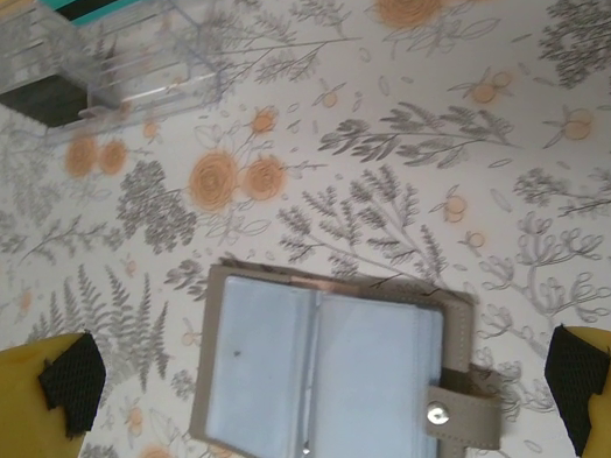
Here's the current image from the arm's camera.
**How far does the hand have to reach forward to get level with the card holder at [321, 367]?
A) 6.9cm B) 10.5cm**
B) 10.5cm

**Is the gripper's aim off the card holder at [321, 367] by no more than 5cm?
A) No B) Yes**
A) No

